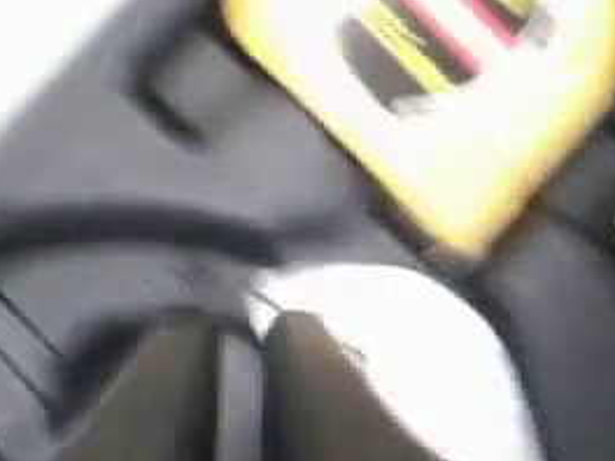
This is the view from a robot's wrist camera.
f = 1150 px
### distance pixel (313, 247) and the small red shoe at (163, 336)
I can't answer that: there isn't a small red shoe in the photo.

### Where in the image do you see a rounded yellow tape measure, and how far from the camera (in cm)?
(434, 19), 19.5 centimeters

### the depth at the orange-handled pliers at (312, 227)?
This photo doesn't show any orange-handled pliers.

### How far does pixel (85, 443) lie from the point of view of this shot?
Around 8.8 centimeters.

